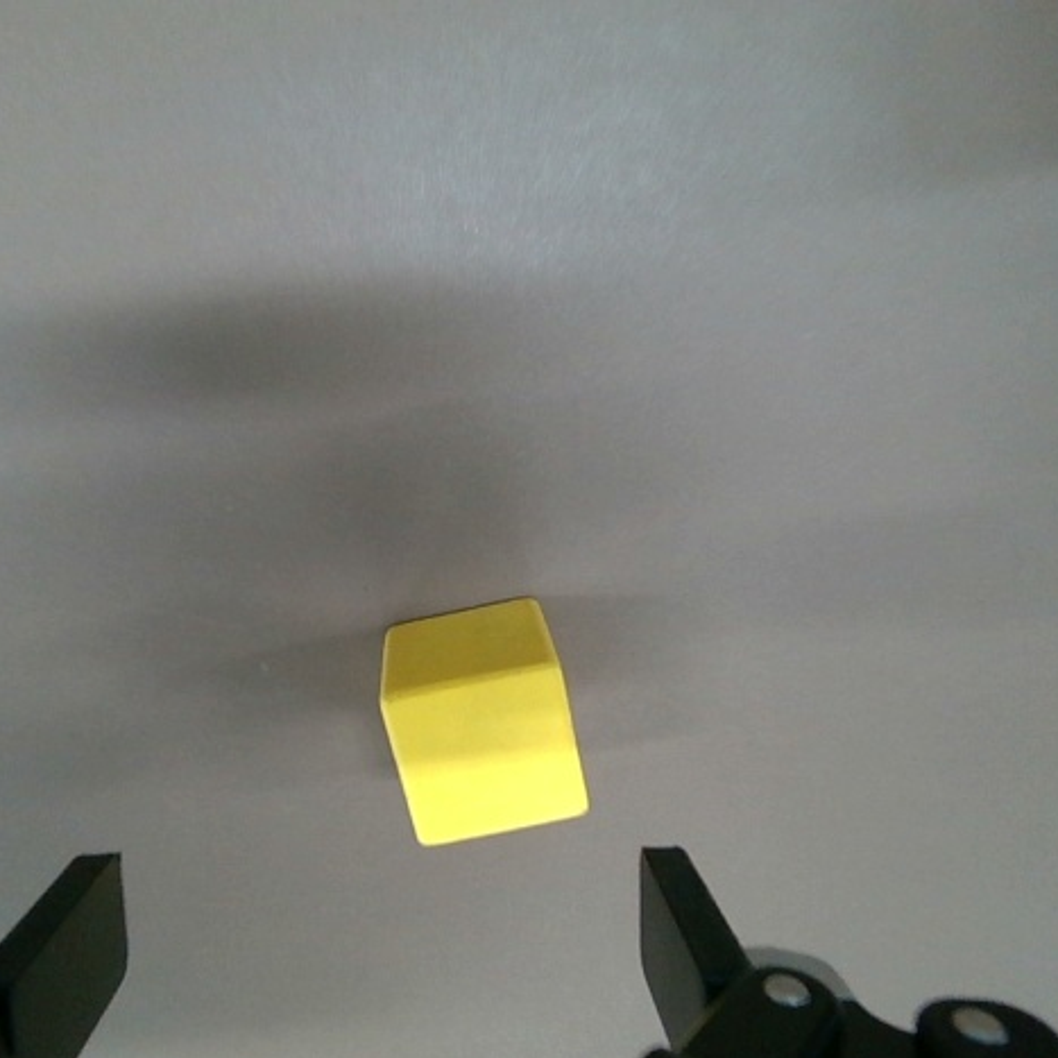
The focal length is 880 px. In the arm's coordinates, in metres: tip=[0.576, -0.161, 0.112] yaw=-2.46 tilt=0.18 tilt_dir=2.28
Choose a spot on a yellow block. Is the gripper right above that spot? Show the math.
Yellow block: at (472, 689)
Going straight down, the gripper lands at: (395, 687)
Offset right in the picture ≈ 0.020 m
Offset up in the picture ≈ 0.001 m
Picture right, in the arm's axes = (cos(yaw), sin(yaw)) = (cos(-2.46), sin(-2.46)) = (-0.777, -0.630)
Picture up, in the arm's axes = (-sin(yaw), cos(yaw)) = (0.630, -0.777)
Move = offset right * picture right + offset up * picture up = 0.020 * (-0.777, -0.630) + 0.001 * (0.630, -0.777) = (-0.015, -0.013) m
Target = tip + move = (0.576, -0.161) + (-0.015, -0.013) = (0.561, -0.174) m
Length of the move = sqrt((-0.015)^2 + (-0.013)^2) = 0.01985 m
Lined up (within 0.02 m)? 0.01985 < 0.02, so yes
